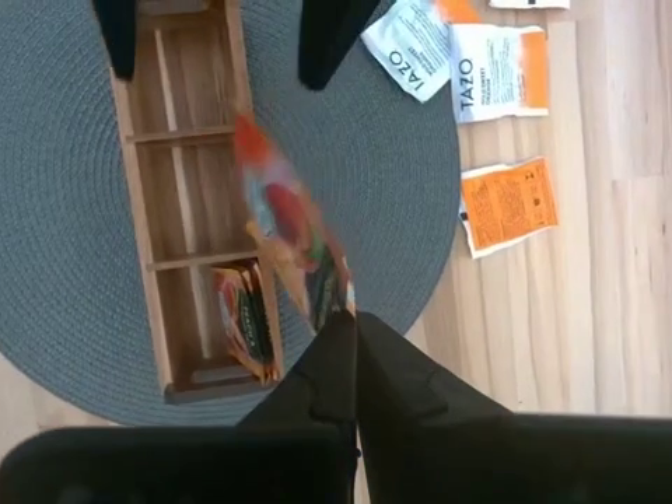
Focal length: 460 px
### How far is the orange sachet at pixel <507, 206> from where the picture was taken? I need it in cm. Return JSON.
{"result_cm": 35.1}

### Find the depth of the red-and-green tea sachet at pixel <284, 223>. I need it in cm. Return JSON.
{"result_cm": 12.9}

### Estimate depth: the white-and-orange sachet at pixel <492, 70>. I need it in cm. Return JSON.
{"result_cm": 33.3}

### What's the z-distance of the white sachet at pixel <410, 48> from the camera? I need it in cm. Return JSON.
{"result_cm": 32.4}

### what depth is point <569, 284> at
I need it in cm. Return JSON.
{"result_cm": 37.4}

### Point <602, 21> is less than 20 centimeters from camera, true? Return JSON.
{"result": false}

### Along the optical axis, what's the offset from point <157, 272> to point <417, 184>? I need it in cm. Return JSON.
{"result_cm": 6.9}

